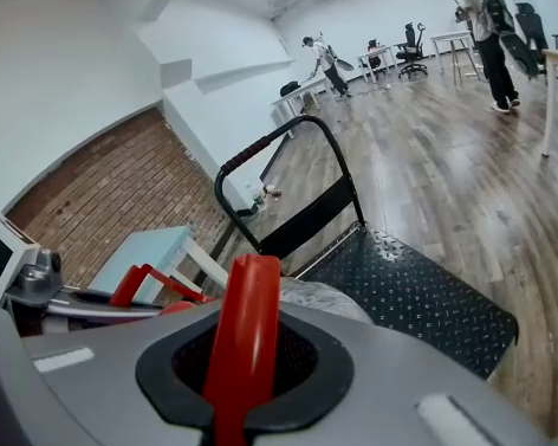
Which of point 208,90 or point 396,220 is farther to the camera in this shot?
point 208,90

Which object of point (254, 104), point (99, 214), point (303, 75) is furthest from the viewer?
point (303, 75)

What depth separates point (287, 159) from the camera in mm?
2462

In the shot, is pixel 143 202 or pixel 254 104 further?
pixel 254 104

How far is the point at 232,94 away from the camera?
196.8 cm

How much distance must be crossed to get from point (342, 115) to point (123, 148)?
318.6 cm

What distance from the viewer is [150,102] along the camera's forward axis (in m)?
0.969

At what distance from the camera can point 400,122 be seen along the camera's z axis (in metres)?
1.760

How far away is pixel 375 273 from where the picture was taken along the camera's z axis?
28.85 inches

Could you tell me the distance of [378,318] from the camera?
0.606 meters

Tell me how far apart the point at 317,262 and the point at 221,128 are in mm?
1482

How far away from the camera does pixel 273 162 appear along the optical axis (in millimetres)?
2607

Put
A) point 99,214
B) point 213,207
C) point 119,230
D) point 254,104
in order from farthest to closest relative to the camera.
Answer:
1. point 254,104
2. point 213,207
3. point 119,230
4. point 99,214

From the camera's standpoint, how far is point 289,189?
6.088 feet

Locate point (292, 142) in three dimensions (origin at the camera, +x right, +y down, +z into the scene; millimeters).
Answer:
(260, -1370, 2890)

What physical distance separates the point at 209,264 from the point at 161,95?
1.425m

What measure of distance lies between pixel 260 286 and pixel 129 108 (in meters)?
1.530

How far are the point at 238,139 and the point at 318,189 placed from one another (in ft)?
3.834

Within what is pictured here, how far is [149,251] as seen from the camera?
56.6cm

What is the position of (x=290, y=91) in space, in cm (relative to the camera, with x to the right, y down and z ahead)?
(27.2, -232.8, 273.4)

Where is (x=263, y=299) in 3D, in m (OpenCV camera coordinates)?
(-0.006, 0.030, 0.067)

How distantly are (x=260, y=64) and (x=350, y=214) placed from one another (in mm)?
3299

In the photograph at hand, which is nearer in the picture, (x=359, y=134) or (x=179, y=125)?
(x=179, y=125)
